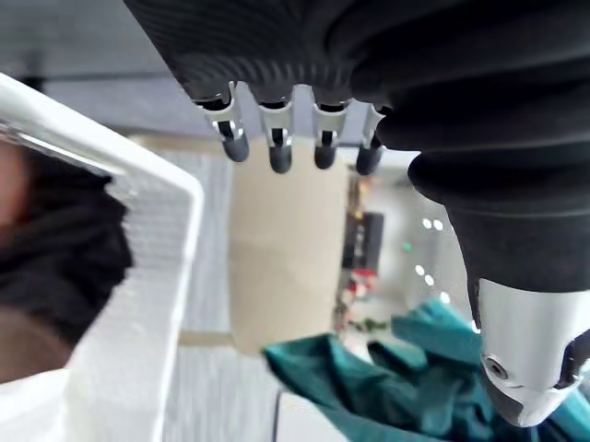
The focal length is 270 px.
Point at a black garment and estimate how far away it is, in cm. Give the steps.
Pixel: (85, 234)
Endpoints: (47, 323), (88, 172)
Apparent size = √((88 - 47)² + (323 - 172)²) = 156 px
Physical size ≈ 13.7 cm
Distance = focal length × physical size / apparent size = 270 × 13.7 / 156 = 23.7 cm
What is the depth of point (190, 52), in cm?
7.5
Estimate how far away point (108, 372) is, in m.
0.333
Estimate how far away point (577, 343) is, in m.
0.096
